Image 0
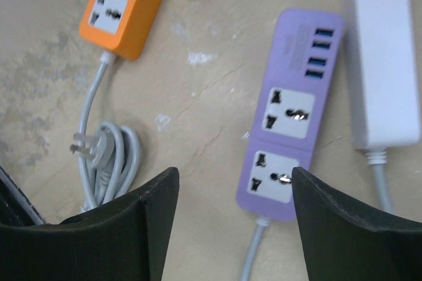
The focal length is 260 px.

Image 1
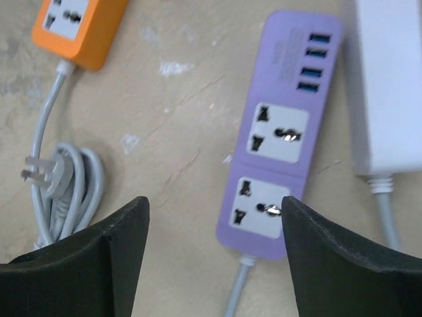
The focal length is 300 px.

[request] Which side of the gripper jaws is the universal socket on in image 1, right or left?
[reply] right
